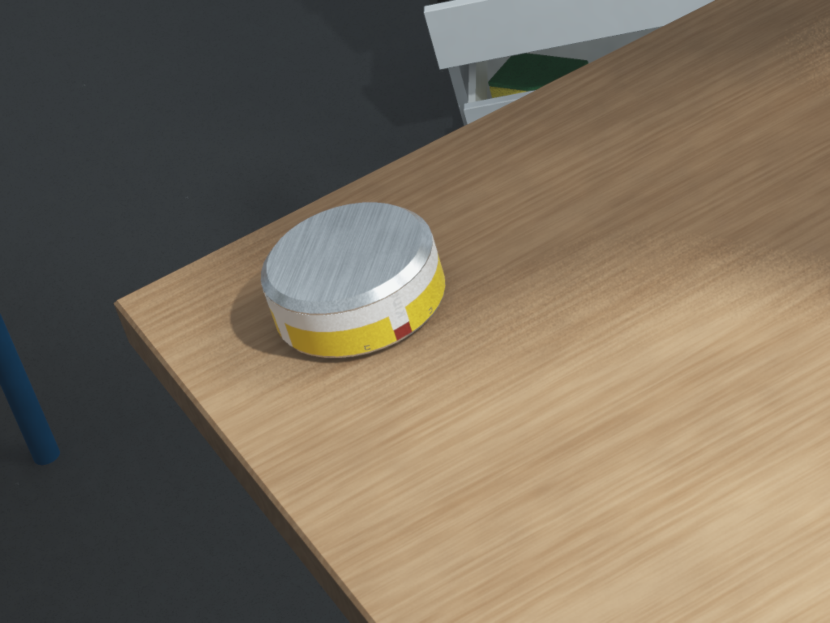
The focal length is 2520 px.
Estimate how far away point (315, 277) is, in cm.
119.2
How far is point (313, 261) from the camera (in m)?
1.202
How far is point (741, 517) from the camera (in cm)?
104.3
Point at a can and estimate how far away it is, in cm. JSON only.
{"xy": [353, 280], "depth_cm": 118.2}
